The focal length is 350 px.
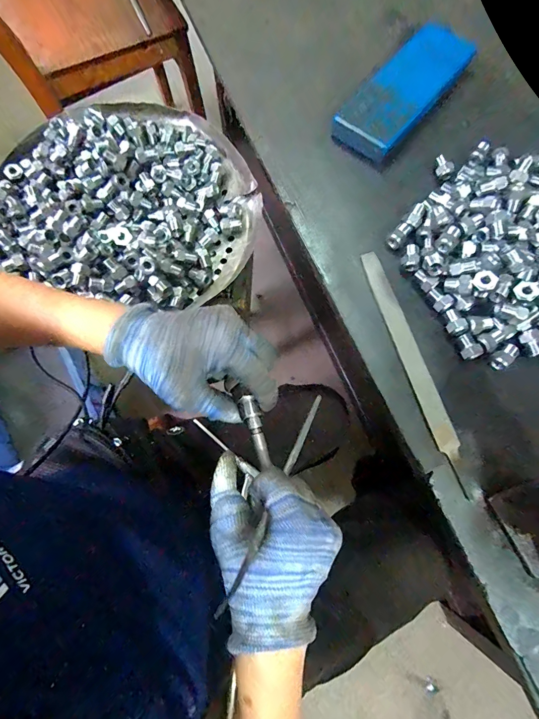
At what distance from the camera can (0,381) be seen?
0.462m

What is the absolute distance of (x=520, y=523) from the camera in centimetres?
35.9

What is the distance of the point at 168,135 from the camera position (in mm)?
519

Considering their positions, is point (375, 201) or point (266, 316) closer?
point (375, 201)

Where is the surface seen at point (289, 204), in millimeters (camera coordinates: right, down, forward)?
(27, -212, 485)

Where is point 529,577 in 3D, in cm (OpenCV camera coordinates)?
(25.8, 21.6, 35.2)

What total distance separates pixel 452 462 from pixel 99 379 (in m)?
0.470

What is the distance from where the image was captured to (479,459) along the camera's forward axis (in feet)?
1.257

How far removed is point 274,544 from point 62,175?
57.3cm

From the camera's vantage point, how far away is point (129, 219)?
51.7cm

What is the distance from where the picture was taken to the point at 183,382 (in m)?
0.253

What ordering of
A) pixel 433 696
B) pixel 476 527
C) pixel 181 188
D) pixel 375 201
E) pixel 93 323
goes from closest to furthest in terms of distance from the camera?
pixel 93 323 < pixel 476 527 < pixel 375 201 < pixel 181 188 < pixel 433 696

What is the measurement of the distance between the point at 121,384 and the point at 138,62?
0.801 m

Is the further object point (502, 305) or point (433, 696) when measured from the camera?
point (433, 696)

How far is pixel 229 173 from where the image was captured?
53.6 cm

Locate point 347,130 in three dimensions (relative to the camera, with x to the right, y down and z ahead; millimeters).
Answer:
(106, -313, 485)

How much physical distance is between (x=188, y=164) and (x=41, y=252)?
0.238 meters

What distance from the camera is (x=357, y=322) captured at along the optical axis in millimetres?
432

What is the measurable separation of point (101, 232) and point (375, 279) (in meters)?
0.373

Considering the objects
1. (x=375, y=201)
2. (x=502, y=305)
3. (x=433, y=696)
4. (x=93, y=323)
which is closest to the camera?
(x=93, y=323)

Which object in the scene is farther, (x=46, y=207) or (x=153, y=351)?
(x=46, y=207)

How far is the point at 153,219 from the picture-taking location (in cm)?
52.9
